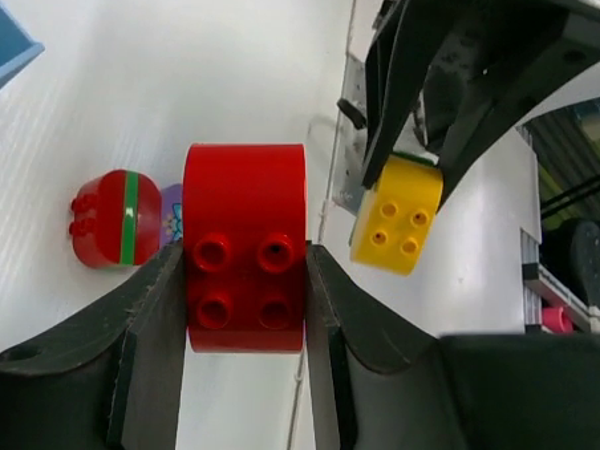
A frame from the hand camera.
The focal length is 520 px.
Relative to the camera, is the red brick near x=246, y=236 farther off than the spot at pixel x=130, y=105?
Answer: no
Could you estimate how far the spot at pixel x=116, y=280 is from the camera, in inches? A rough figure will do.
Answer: 14 in
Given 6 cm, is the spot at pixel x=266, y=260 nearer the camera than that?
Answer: no
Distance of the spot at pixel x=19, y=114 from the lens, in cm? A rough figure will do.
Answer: 32 cm
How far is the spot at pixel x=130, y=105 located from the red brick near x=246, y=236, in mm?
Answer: 293 mm
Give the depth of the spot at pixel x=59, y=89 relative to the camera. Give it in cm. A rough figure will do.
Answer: 34 cm
